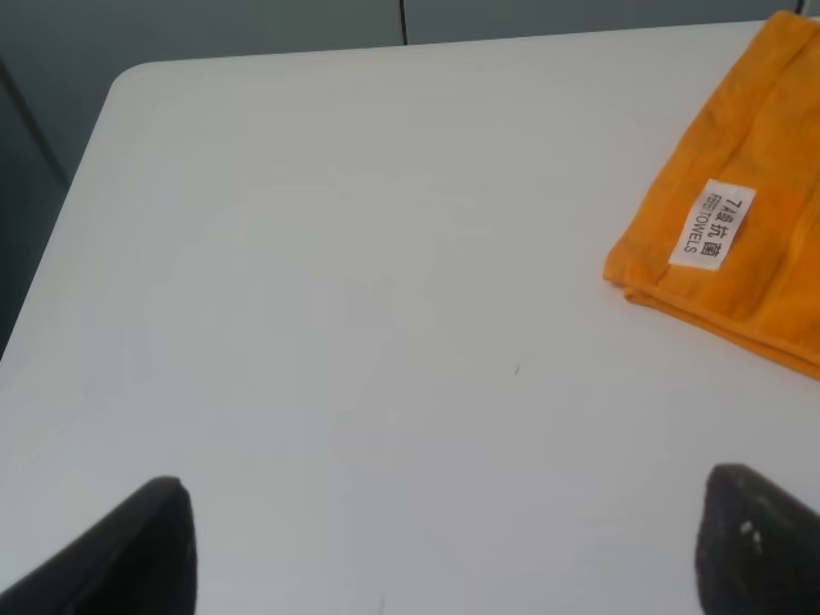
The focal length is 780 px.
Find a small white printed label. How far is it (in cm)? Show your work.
Position in the image: (714, 227)
Opposite edges: (688, 215), (733, 237)
Size in the image = sqrt((733 - 688)**2 + (237 - 215)**2) = 50 px
Real size ~ 3.1 cm
Distance = focal length * real size / size in the image = 780 * 3.1 / 50 = 48.4 cm
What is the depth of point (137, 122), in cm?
63.8
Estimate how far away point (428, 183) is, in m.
0.56
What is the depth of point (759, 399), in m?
0.43
